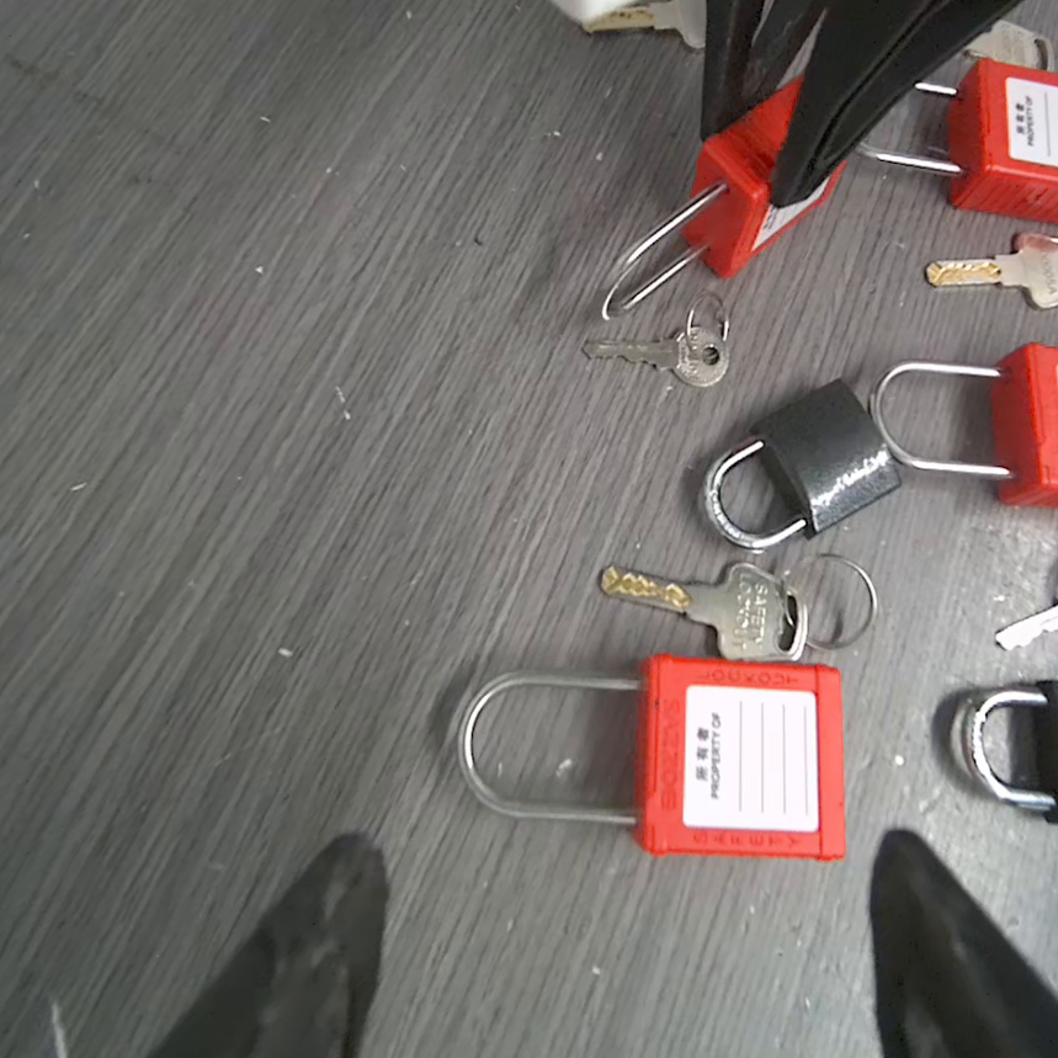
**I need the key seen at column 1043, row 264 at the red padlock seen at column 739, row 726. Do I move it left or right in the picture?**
left

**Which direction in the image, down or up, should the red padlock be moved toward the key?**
up

